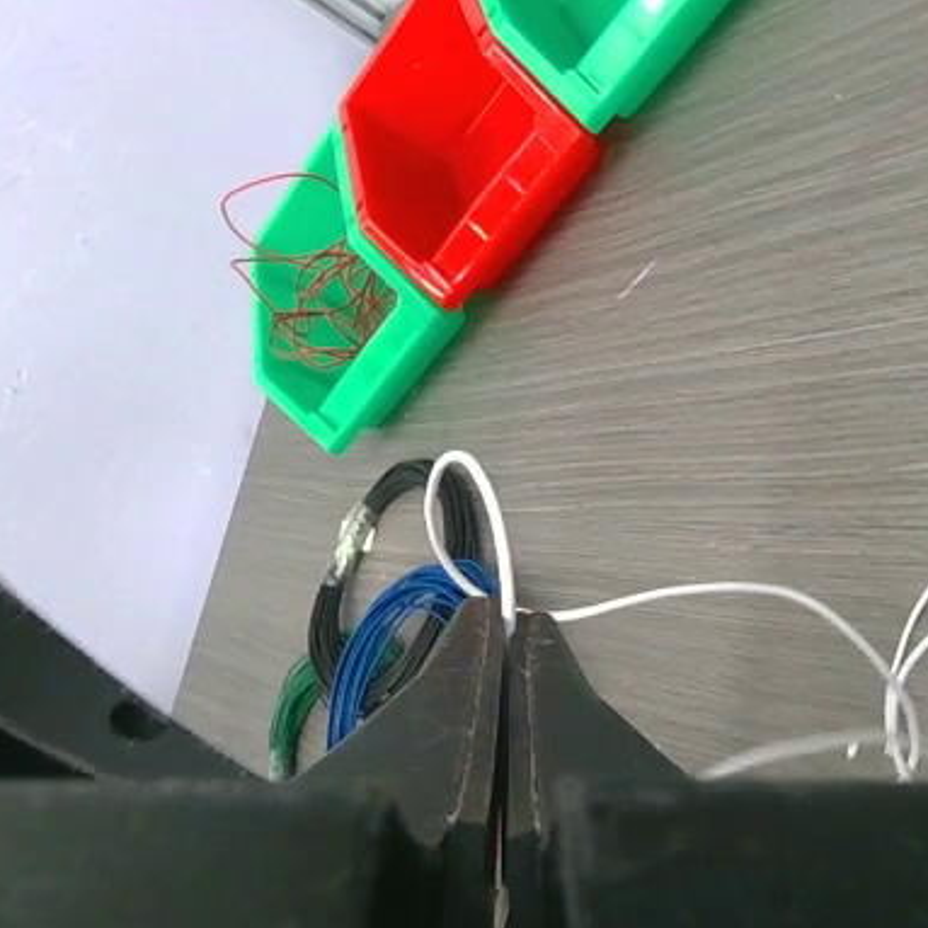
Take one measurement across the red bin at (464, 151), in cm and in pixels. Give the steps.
Physical size: about 11.8 cm
Edge pixels: (361, 227), (519, 63)
Size in the image = sqrt((519 - 361)^2 + (227 - 63)^2) = 228 px
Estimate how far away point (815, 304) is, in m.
0.350
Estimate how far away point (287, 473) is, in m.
0.694
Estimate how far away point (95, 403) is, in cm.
75.7
